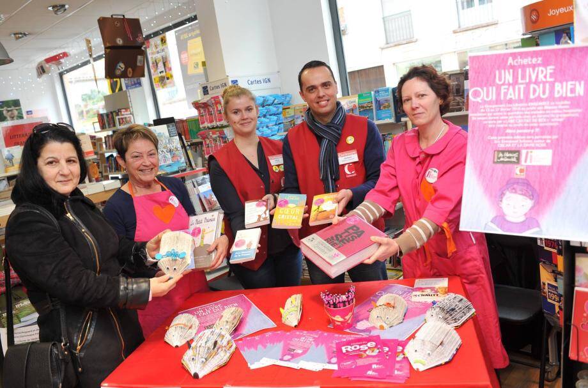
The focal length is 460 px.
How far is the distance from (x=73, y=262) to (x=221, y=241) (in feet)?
2.23

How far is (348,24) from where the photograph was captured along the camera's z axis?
5836 mm

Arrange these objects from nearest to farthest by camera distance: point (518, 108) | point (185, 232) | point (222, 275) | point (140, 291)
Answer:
point (518, 108) → point (140, 291) → point (185, 232) → point (222, 275)

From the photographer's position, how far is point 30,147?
1.69m

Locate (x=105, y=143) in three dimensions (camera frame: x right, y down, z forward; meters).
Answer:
(-4.08, -1.09, 9.93)

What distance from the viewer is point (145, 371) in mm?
1629

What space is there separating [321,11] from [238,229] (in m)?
3.98

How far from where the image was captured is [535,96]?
139 cm

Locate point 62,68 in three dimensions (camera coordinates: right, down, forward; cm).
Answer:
(-704, -381, 1395)

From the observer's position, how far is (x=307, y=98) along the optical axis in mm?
2500

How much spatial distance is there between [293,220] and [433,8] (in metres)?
4.17

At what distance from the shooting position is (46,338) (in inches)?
67.7

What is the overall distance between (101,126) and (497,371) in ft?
29.5

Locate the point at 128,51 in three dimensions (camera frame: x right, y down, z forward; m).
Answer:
(-2.36, -2.03, 6.54)

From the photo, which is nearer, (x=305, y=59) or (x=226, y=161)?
(x=226, y=161)

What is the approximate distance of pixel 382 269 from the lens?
2.56 meters

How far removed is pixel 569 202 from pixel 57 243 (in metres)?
1.68

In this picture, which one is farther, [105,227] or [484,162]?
[105,227]

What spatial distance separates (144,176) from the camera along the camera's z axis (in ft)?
7.99

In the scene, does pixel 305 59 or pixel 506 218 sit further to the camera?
pixel 305 59

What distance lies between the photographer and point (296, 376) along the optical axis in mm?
1440

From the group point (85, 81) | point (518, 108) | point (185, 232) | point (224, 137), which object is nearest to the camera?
point (518, 108)

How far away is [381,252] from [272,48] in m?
5.03
